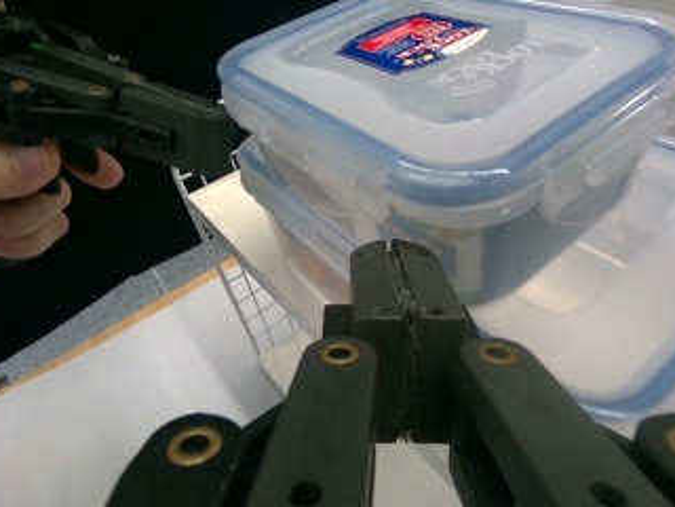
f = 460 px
Okay, pixel (188, 427) versus pixel (207, 334): which one's closer to the camera? pixel (188, 427)
Estimate how far from the lens pixel (306, 203) is. Measure in cm. Just the number. 17.7
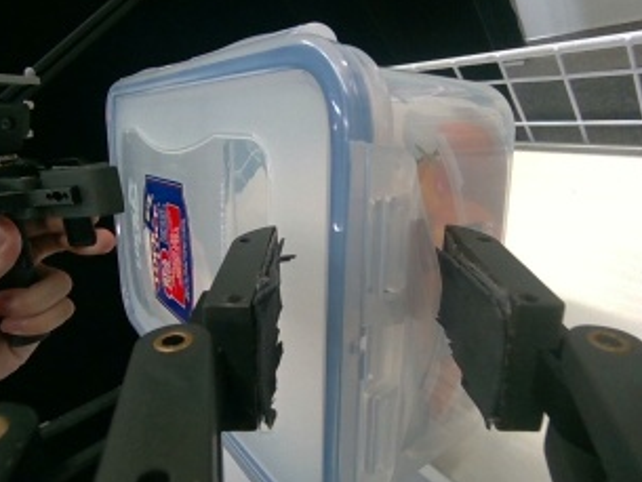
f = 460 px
Okay, pixel (510, 287) versus pixel (154, 139): which one's closer to the camera? pixel (510, 287)
Estimate how far from the lens pixel (251, 394) is. Measure in cm. Just the number. 7.5
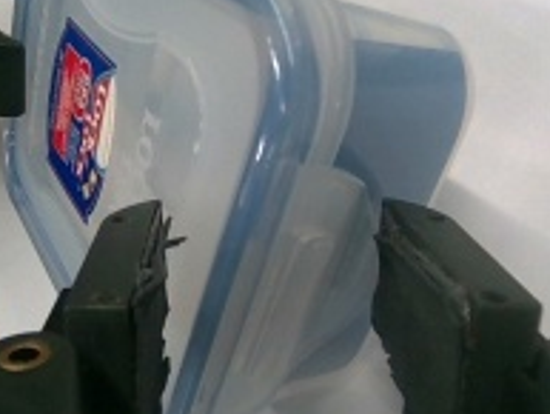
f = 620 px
Okay, pixel (534, 127) versus pixel (206, 238): which one's closer to the camera? pixel (206, 238)
Estimate how far from the lens pixel (180, 27) is. Measure in cm. Just the number. 9.7
